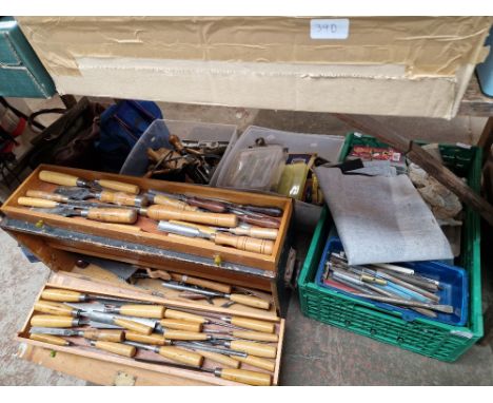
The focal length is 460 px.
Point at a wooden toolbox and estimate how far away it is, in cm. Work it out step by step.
Pixel: (131, 366)
Edge pixels: (17, 337), (280, 360)
Apparent size = sqrt((280 - 17)^2 + (360 - 337)^2) = 264 px
Actual size: about 62.0 cm
Depth = focal length * actual size / apparent size = 460 * 62.0 / 264 = 108.0 cm
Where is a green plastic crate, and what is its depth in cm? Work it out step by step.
Pixel: (393, 322)
Edge pixels: (359, 332), (479, 149)
Apparent size = sqrt((479 - 359)^2 + (332 - 149)^2) = 219 px
Actual size: about 49.4 cm
Depth = focal length * actual size / apparent size = 460 * 49.4 / 219 = 103.8 cm
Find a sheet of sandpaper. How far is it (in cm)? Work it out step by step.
Pixel: (381, 218)
Edge pixels: (316, 173), (452, 257)
Apparent size = sqrt((452 - 316)^2 + (257 - 173)^2) = 160 px
Actual size: about 36.1 cm
Depth = focal length * actual size / apparent size = 460 * 36.1 / 160 = 103.8 cm
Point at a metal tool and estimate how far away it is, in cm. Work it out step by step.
Pixel: (223, 372)
Edge pixels: (135, 359), (271, 381)
Apparent size = sqrt((271 - 135)^2 + (381 - 359)^2) = 138 px
Actual size: about 29.5 cm
Depth = focal length * actual size / apparent size = 460 * 29.5 / 138 = 98.3 cm
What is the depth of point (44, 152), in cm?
118.3
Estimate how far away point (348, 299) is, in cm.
97.6
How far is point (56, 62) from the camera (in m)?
0.710
